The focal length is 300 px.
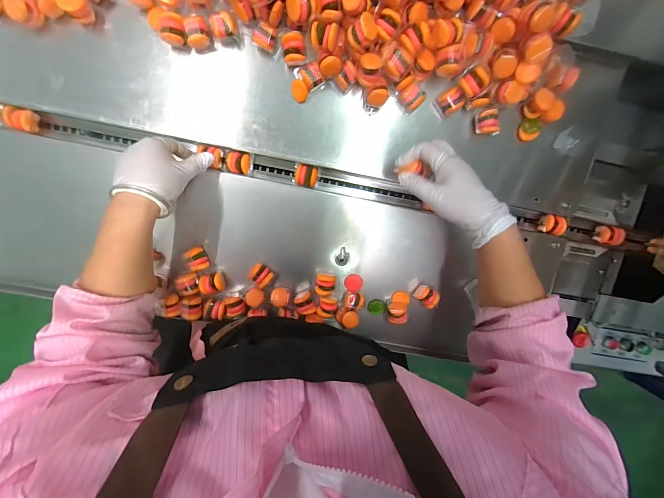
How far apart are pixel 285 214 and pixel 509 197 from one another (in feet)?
1.903

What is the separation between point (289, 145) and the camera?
1.452 ft

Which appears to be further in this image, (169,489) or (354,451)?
(354,451)

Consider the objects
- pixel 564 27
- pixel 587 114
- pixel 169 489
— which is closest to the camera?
pixel 169 489

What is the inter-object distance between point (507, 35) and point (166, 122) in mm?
467

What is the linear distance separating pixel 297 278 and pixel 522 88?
16.41 inches

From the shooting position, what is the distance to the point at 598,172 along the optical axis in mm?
522

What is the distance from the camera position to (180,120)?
0.433 meters

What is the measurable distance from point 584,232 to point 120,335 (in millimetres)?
717

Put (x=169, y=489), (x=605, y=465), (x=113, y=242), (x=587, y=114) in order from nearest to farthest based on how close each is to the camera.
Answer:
(x=169, y=489)
(x=605, y=465)
(x=113, y=242)
(x=587, y=114)

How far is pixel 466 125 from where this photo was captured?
0.464 m

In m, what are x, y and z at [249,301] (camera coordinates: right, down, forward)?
(-0.125, 0.079, 0.458)

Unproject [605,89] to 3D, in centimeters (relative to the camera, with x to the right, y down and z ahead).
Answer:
(42.8, -25.0, 46.9)

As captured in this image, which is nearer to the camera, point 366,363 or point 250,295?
point 366,363

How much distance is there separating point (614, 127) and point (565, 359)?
70.2 centimetres

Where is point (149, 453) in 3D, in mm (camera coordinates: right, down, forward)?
(-124, 138, 204)

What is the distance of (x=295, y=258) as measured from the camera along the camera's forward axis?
491 millimetres

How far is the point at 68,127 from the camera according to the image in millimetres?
447

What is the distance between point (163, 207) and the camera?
35.7cm

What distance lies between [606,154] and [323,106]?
1.614 ft

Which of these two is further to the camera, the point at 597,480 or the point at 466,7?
the point at 466,7

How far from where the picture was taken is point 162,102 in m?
0.426

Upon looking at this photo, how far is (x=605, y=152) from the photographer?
0.518 meters
